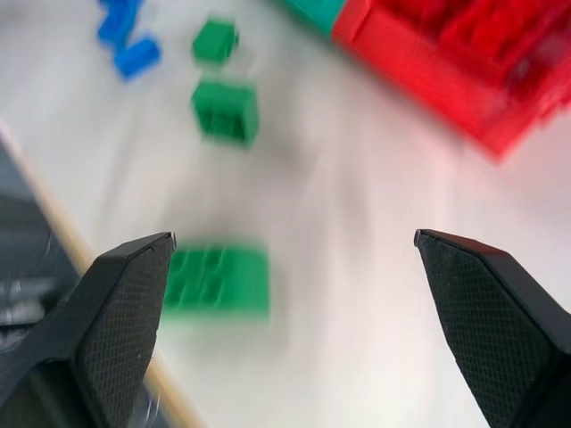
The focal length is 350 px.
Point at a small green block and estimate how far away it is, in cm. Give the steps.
Position in the image: (215, 44)
Edges: (203, 60), (229, 22)
Apparent size = √((229 − 203)² + (60 − 22)²) = 46 px
Actual size ≈ 3.3 cm
Distance from the camera = focal length × actual size / apparent size = 350 × 3.3 / 46 = 25.1 cm
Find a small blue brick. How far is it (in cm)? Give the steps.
Position in the image: (144, 53)
Edges: (118, 69), (158, 45)
Apparent size = √((158 − 118)² + (69 − 45)²) = 47 px
Actual size ≈ 3.2 cm
Distance from the camera = focal length × actual size / apparent size = 350 × 3.2 / 47 = 23.8 cm
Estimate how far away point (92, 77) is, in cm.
25.0
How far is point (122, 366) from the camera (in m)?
0.067
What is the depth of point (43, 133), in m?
0.229
